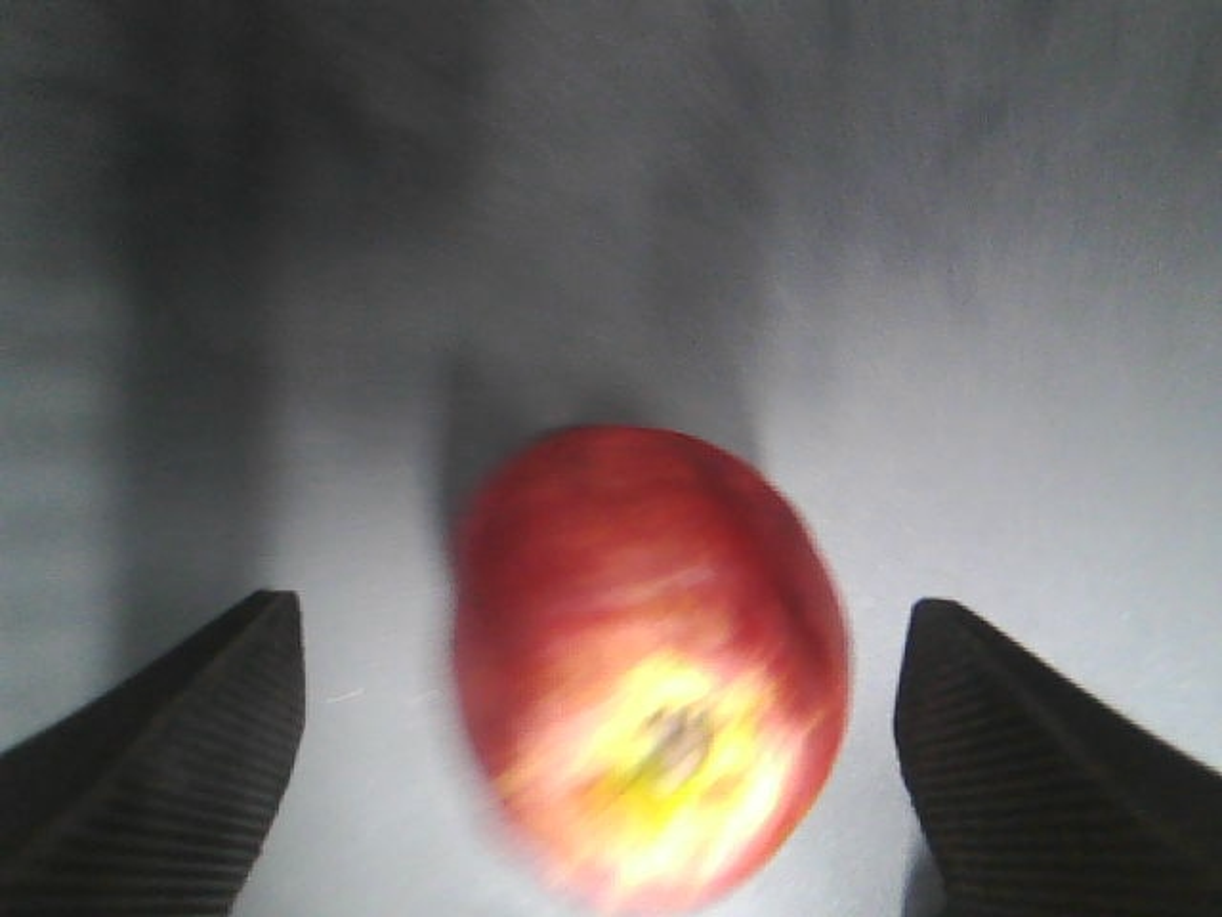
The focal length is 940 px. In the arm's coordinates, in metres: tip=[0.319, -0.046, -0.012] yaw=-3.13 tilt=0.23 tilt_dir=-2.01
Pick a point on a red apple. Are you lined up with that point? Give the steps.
Red apple: at (652, 640)
Going straight down, the gripper lands at: (597, 611)
Gap right in the picture ≈ 0.008 m
Gap up in the picture ≈ -0.003 m
Picture right, in the arm's axes = (cos(yaw), sin(yaw)) = (cos(-3.13), sin(-3.13)) = (-1.000, -0.012)
Picture up, in the arm's axes = (-sin(yaw), cos(yaw)) = (0.012, -1.000)
Move = gap right × picture right + gap up × picture up = 0.008 × (-1.000, -0.012) + (-0.003) × (0.012, -1.000) = (-0.008, 0.003) m
New position = tip + move = (0.319, -0.046) + (-0.008, 0.003) = (0.311, -0.043) m
Length of the move = √((-0.008)² + 0.003²) = 0.009 m
Lined up (within 0.02 m)? 0.009 < 0.02, so yes
